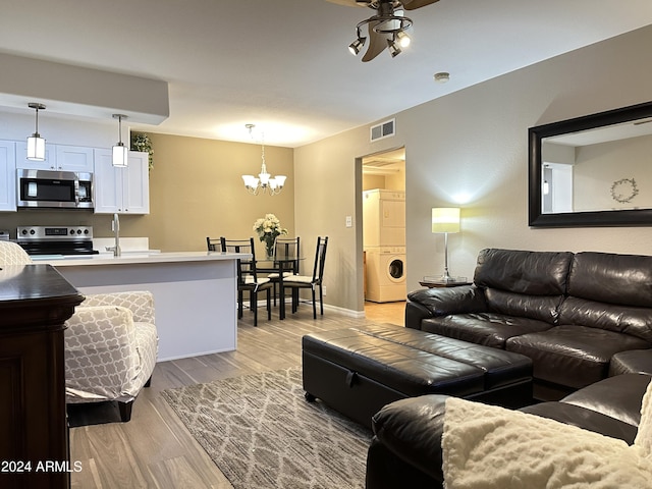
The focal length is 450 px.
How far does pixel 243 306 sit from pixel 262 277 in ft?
1.70

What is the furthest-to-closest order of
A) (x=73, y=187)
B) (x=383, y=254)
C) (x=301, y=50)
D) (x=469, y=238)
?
1. (x=383, y=254)
2. (x=73, y=187)
3. (x=469, y=238)
4. (x=301, y=50)

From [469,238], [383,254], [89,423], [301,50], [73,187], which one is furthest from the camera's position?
[383,254]

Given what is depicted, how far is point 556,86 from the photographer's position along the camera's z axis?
3.62 metres

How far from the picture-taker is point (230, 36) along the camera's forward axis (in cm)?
314

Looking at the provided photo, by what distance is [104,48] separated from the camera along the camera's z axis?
332 centimetres

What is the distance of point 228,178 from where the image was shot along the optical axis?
6.75 meters

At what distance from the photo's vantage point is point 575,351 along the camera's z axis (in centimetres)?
248

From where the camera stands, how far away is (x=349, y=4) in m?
2.23

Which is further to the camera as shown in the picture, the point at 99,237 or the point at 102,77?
the point at 99,237

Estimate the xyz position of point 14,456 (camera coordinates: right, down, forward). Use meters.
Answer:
(-0.69, 0.47, 0.98)

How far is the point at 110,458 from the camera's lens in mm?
2199

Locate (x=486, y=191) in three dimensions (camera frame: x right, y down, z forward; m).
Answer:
(1.53, -0.51, 4.25)

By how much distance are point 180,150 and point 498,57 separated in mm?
4445

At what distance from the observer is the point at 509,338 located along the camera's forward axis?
2865 millimetres

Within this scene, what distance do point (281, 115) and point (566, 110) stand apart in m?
3.03

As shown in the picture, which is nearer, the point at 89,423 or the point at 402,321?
the point at 89,423

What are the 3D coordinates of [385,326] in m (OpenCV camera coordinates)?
(0.42, 0.58, 3.16)

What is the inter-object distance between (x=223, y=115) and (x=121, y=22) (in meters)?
2.36

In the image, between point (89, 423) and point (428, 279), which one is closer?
point (89, 423)

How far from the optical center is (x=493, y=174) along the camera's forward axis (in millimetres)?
4176

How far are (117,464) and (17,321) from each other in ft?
4.99

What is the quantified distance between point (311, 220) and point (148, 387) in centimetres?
416
